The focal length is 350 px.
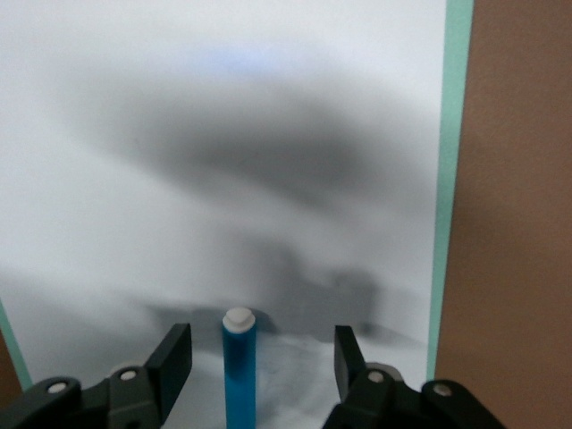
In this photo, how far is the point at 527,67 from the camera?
13.3cm

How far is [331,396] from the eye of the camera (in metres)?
0.184

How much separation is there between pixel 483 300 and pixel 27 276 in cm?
22.2

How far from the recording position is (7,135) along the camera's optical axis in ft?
0.478

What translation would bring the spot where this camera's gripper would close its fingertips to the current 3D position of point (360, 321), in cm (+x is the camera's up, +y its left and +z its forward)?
(0.8, -4.6, 0.5)

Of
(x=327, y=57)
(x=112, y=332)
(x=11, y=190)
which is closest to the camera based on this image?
(x=327, y=57)

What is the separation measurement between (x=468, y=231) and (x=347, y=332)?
7.1cm

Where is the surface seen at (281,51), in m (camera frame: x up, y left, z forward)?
(0.063, 0.003, 0.133)

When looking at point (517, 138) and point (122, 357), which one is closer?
point (517, 138)

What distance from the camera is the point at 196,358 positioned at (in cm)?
17.8

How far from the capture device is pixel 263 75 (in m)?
0.136

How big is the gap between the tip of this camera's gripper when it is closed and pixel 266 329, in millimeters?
9

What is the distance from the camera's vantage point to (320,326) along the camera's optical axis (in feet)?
0.559

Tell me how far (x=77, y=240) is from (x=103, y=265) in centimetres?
1.6

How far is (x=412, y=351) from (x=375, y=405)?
87mm

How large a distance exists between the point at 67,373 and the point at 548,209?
0.251 meters

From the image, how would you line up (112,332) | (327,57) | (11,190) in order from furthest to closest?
1. (112,332)
2. (11,190)
3. (327,57)

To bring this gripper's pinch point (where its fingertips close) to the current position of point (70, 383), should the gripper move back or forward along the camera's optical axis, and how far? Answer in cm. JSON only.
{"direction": "back", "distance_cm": 5.7}

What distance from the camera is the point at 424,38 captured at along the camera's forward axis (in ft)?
0.427

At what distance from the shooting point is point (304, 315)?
0.169 m

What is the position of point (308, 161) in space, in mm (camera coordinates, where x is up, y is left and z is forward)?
(23, -9, 145)

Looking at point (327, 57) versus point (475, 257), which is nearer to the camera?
point (327, 57)

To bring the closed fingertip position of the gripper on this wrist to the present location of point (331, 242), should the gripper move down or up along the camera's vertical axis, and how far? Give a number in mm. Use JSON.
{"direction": "up", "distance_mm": 48}

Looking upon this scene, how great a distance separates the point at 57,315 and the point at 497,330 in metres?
0.221

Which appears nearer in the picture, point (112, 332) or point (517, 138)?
point (517, 138)

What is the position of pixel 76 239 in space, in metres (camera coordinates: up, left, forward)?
(-0.011, 0.099, 0.160)

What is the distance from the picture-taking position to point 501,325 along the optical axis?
6.67 inches
